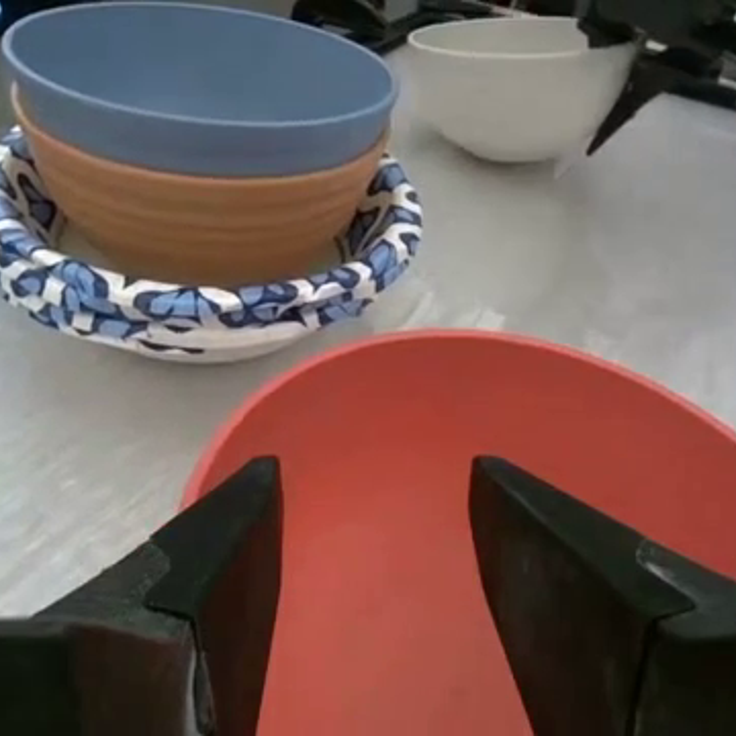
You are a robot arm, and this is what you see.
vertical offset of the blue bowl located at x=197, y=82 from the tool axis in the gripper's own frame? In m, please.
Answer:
0.077 m up.
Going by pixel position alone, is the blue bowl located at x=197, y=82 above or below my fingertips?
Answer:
Above.
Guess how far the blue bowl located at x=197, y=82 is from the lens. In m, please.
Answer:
Approximately 0.322 m.
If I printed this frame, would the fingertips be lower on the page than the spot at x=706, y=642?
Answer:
No.
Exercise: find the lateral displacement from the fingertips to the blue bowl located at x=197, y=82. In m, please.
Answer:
0.068 m to the left.
